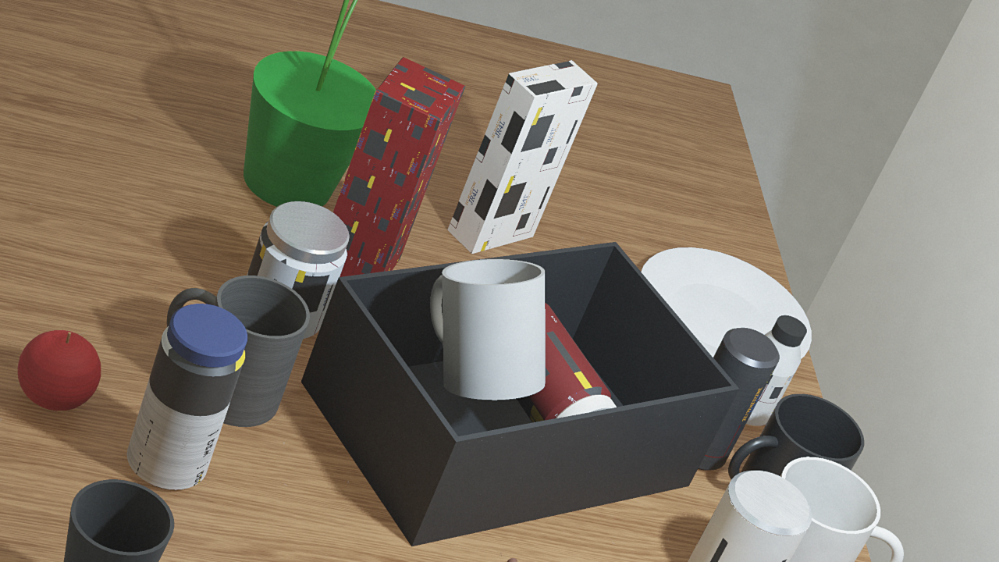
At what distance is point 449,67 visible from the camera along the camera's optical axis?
2385 millimetres

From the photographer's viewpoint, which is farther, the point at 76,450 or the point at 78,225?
the point at 78,225

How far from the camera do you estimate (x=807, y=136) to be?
3777mm

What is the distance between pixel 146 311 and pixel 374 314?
20.1 cm

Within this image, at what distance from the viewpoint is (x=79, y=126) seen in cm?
208.5

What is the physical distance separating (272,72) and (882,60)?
2.250 metres

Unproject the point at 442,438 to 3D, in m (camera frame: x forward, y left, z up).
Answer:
(1.731, 0.045, -0.124)

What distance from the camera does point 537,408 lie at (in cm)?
186.5

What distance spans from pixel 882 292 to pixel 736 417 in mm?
711

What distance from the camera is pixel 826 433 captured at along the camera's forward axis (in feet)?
6.561

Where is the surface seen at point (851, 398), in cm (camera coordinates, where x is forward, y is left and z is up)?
(262.6, -42.2, -14.1)

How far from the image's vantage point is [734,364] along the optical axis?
191.1 centimetres

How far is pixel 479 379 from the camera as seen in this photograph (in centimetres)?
180.1

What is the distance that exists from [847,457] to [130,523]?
664mm

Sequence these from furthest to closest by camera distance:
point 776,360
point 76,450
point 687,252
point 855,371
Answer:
point 855,371 > point 687,252 > point 776,360 > point 76,450

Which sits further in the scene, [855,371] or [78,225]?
[855,371]

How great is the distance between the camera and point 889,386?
2.533m
